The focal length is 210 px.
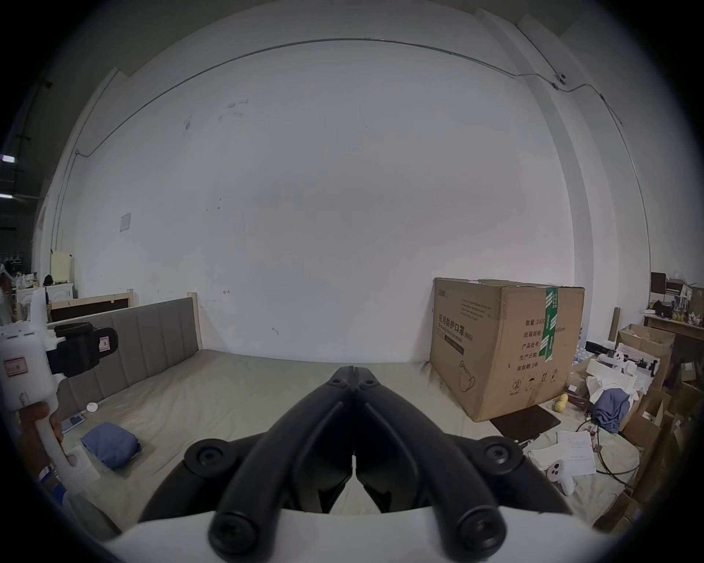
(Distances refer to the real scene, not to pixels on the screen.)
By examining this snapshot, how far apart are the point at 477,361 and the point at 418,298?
21.81 inches

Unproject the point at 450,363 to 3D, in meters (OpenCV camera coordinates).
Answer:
(0.466, 0.387, 0.870)

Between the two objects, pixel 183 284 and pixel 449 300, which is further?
pixel 183 284

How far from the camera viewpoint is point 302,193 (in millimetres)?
1131

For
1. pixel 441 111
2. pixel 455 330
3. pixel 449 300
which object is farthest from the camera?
pixel 441 111

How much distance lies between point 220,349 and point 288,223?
0.956 meters

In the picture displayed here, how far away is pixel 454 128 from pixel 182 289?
7.275 feet

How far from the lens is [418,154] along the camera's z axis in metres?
1.093

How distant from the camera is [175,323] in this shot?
0.937 metres

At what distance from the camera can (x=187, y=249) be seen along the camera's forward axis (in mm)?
1166

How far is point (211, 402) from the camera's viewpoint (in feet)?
2.053

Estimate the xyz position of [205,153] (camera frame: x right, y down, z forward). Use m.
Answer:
(-1.107, -0.971, 1.128)

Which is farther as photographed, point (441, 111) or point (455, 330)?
point (441, 111)

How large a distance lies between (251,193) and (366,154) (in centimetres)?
75.1

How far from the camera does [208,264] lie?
3.834 ft

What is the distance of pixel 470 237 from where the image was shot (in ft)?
3.656

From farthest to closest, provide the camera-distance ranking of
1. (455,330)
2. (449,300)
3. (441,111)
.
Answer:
(441,111), (449,300), (455,330)

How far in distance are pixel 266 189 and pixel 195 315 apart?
95.5 centimetres

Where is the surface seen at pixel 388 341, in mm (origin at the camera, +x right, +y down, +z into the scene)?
(213, 346, 1164)

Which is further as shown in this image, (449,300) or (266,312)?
(266,312)

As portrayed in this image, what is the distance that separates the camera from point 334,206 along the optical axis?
1.130m

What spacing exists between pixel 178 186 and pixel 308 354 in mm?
1610

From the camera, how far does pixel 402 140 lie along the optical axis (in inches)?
42.94
